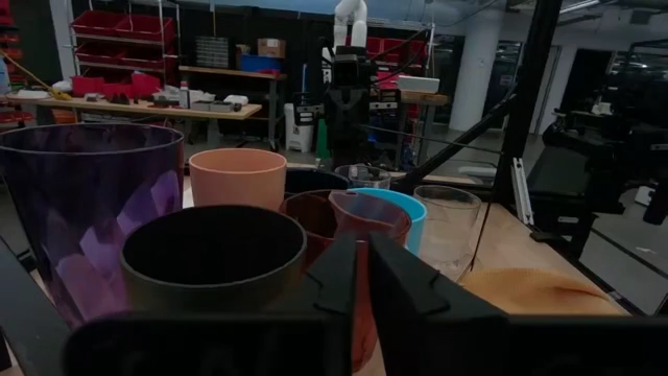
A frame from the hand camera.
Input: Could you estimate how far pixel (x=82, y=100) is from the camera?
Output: Depth: 2.476 metres.
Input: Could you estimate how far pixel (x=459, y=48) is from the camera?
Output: Depth: 5.164 metres.
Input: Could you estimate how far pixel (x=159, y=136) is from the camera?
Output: Depth: 0.220 metres.
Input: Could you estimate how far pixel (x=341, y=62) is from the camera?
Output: Depth: 0.576 metres.
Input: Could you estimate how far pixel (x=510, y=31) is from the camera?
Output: Depth: 5.053 metres.
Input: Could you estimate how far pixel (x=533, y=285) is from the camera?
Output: Depth: 0.401 metres.
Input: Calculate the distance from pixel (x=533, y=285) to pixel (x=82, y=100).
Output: Straight line: 3.064 metres.
